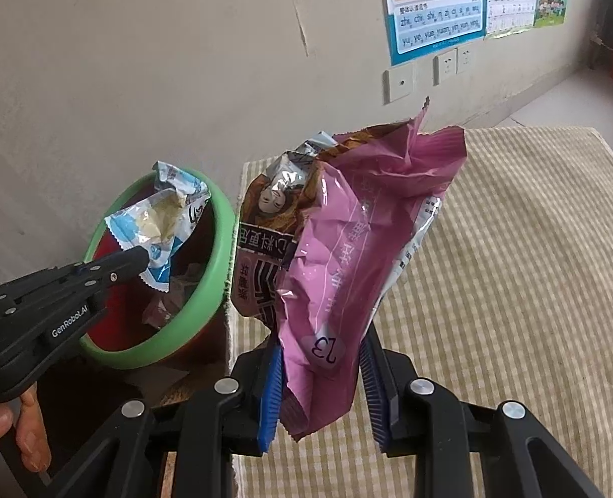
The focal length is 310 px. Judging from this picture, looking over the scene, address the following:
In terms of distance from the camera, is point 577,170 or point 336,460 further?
point 577,170

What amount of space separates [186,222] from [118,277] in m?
0.077

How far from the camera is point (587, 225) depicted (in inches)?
9.03

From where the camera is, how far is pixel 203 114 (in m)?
0.459

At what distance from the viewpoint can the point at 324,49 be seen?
0.480 m

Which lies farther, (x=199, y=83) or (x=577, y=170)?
(x=199, y=83)

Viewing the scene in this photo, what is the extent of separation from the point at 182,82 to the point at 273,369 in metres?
0.466

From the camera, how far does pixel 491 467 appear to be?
0.165ft

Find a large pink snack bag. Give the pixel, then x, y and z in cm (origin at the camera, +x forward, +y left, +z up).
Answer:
[352,236], at (10.3, -1.5, 0.4)

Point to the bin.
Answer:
[216, 236]

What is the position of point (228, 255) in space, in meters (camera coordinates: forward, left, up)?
(0.289, 0.075, -0.006)

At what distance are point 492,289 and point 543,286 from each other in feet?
0.178

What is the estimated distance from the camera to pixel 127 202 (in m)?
0.379

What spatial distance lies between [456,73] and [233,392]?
35.93 inches

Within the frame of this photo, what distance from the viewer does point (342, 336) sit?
0.335 feet

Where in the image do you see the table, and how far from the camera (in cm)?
(523, 292), 22.0 cm

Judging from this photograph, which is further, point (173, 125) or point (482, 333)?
point (173, 125)

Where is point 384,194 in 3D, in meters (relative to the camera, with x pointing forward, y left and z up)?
(0.101, -0.026, 0.018)

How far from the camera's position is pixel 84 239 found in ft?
1.535

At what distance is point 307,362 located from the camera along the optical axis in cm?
10.3
